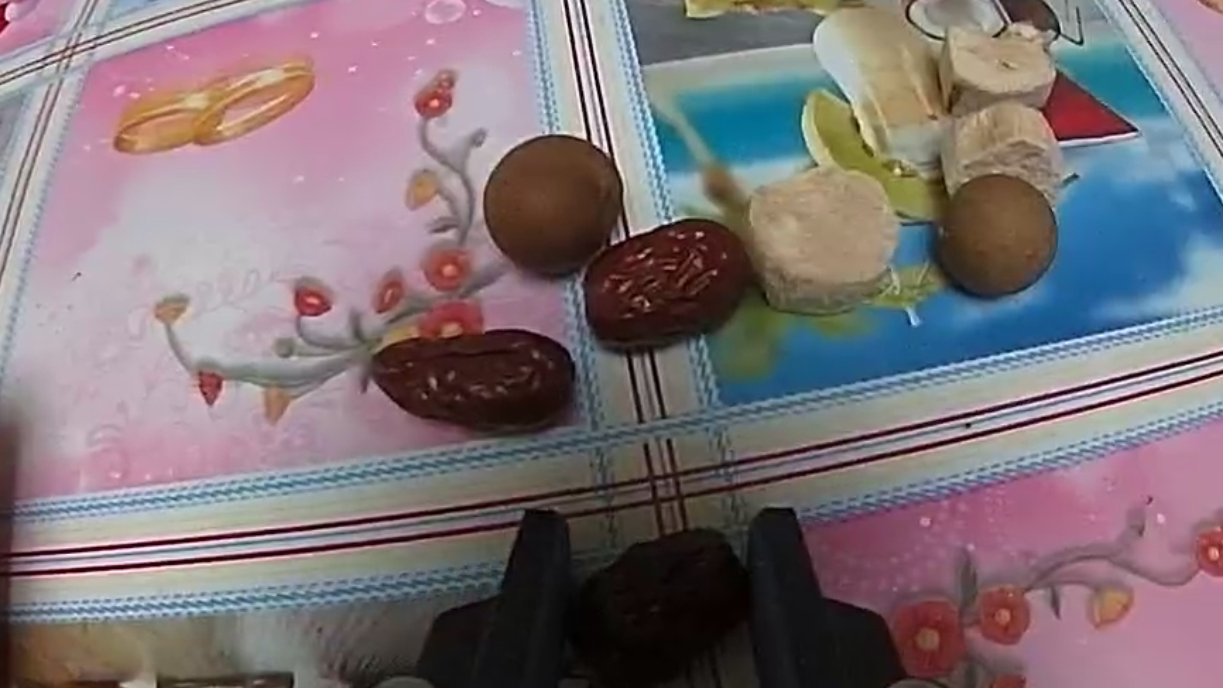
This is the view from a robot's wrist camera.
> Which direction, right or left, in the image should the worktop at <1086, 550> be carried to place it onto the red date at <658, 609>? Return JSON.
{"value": "left"}
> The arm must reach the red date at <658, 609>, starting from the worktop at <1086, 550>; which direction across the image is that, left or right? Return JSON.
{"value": "left"}
